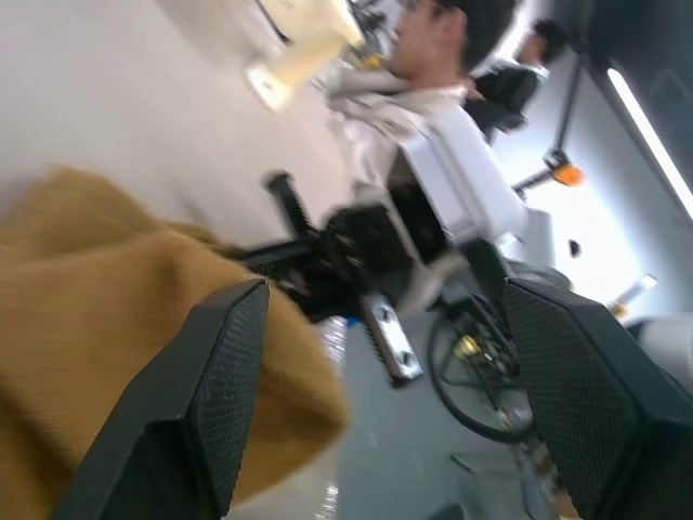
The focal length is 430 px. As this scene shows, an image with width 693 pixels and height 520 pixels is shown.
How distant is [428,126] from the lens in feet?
0.464

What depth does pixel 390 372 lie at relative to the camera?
17.2 cm

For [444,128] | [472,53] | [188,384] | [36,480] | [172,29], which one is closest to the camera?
[188,384]

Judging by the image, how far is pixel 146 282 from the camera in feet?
0.352

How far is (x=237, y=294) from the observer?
0.086 metres

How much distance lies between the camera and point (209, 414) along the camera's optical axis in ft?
0.210

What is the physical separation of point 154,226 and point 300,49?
35.5cm

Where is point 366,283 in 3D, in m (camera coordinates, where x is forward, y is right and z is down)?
(0.173, 0.008, 0.009)

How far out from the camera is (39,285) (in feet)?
0.326

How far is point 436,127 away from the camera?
0.454 feet

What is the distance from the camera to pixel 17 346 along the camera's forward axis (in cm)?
9.1

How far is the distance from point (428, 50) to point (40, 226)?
0.930 metres

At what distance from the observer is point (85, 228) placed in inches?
5.26

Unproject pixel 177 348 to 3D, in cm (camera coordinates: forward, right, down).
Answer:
(6.9, -2.7, 1.4)

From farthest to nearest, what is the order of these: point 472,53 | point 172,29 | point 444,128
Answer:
point 472,53, point 172,29, point 444,128

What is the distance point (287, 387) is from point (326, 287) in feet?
0.277

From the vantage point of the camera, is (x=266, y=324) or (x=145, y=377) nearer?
(x=145, y=377)

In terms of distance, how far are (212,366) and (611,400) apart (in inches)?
2.35

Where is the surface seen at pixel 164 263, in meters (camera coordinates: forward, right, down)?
(0.109, -0.047, 0.001)

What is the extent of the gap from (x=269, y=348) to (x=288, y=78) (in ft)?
1.419

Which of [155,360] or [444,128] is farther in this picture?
[444,128]

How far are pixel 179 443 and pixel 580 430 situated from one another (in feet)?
0.202

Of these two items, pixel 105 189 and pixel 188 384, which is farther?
pixel 105 189
